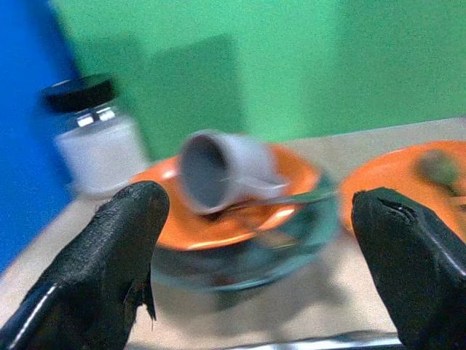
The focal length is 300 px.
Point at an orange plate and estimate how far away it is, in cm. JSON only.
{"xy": [186, 231], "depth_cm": 29.6}
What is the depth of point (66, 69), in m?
0.437
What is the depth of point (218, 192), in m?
0.296
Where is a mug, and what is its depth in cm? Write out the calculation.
Pixel: (227, 169)
Edges: (220, 132), (238, 201)
Apparent span = √((238 - 220)² + (201 - 132)²) = 71 px
True span ≈ 6.7 cm
Distance from the camera = focal length × true span / apparent span = 300 × 6.7 / 71 = 28.3 cm
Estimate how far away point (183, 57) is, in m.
0.418
